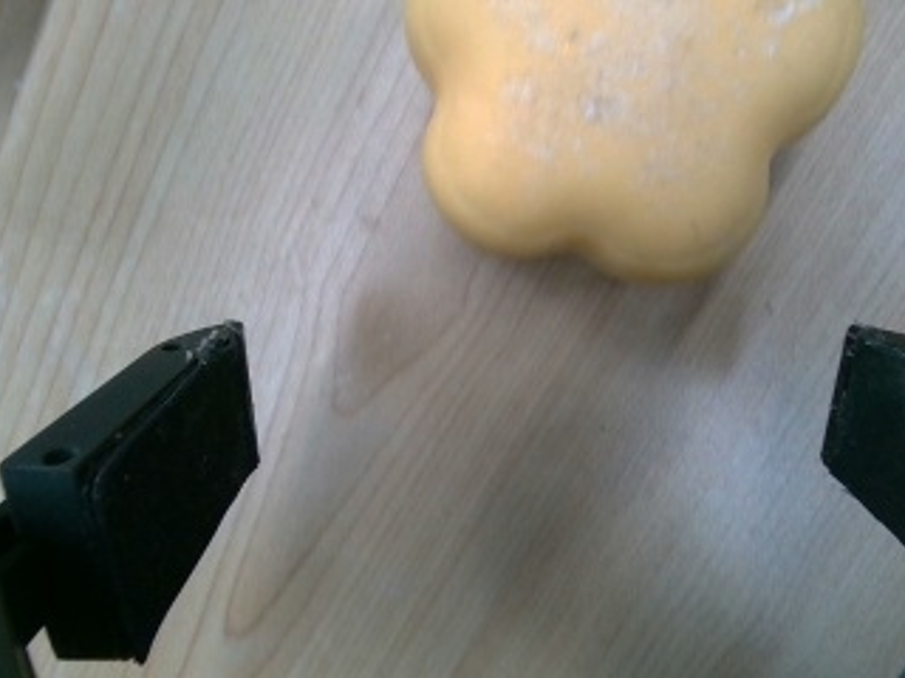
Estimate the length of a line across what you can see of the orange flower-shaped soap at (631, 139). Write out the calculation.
True size ≈ 5.2 cm
Endpoints: (425, 139), (793, 139)
Size in the image = 793 - 425 = 368 px
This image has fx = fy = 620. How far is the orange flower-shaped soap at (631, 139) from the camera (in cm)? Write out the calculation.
Distance = focal length * true size / size in the image = 620 * 5.2 / 368 = 8.8 cm
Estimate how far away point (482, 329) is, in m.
0.122
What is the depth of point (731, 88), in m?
0.080
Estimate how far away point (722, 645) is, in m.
0.128
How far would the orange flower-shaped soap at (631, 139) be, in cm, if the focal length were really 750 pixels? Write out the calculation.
Distance = focal length * true size / size in the image = 750 * 5.2 / 368 = 10.6 cm
